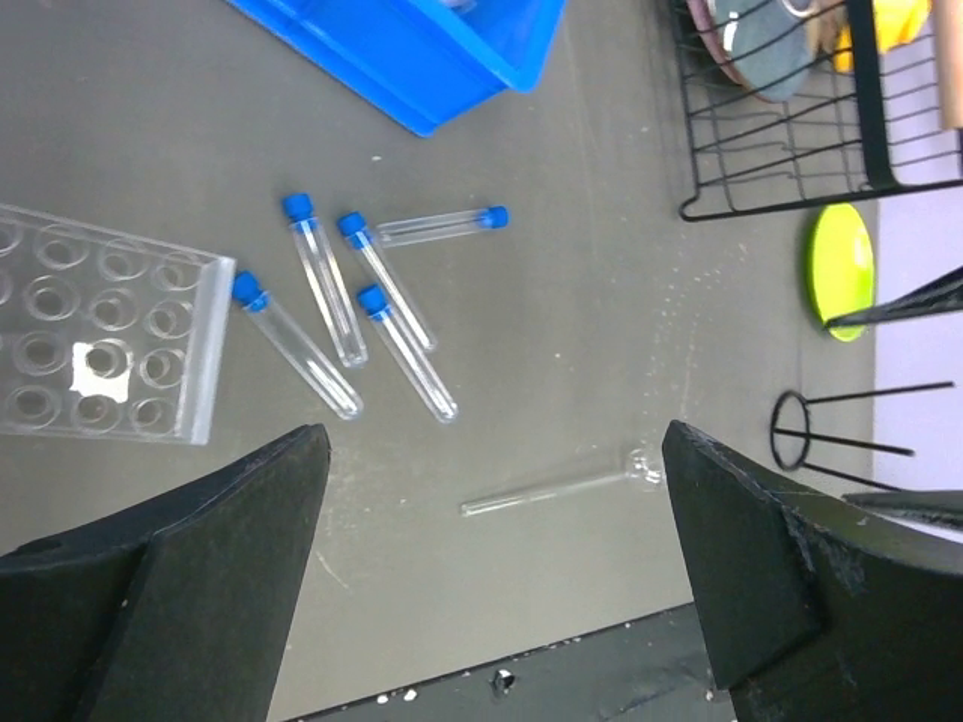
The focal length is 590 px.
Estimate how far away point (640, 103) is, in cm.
44.6
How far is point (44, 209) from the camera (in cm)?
22.3
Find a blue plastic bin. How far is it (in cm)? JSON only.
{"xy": [426, 60], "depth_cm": 26.7}
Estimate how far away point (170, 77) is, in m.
0.250
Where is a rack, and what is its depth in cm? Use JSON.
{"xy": [884, 139], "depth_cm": 33.7}
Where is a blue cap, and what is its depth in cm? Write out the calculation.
Location: (249, 294)
Edge pixels: (236, 276), (260, 311)
Apparent span = √((260 − 236)² + (311 − 276)²) = 42 px
Real span ≈ 1.8 cm
Distance from the camera = focal length × real span ÷ apparent span = 590 × 1.8 ÷ 42 = 25.3 cm
